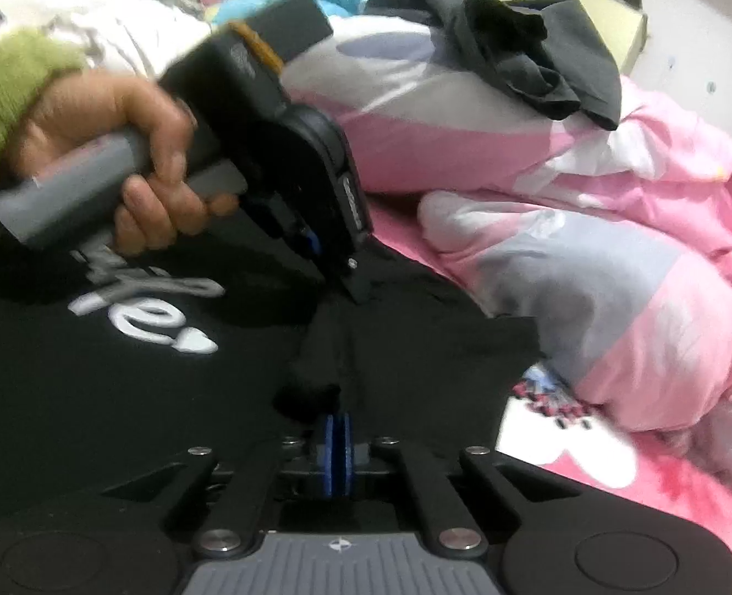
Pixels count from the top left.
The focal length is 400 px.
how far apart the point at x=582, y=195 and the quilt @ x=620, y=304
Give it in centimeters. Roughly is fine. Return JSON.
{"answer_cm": 14}

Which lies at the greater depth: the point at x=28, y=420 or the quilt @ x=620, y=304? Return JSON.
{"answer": "quilt @ x=620, y=304"}

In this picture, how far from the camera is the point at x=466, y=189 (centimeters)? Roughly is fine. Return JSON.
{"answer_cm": 38}

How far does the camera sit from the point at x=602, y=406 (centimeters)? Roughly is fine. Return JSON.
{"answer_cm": 29}

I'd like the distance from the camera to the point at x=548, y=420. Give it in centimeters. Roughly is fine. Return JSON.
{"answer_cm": 25}

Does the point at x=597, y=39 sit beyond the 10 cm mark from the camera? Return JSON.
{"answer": true}

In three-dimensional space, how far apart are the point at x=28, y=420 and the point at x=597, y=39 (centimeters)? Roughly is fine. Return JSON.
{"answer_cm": 53}

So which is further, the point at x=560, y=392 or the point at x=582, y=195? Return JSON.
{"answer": "point at x=582, y=195"}

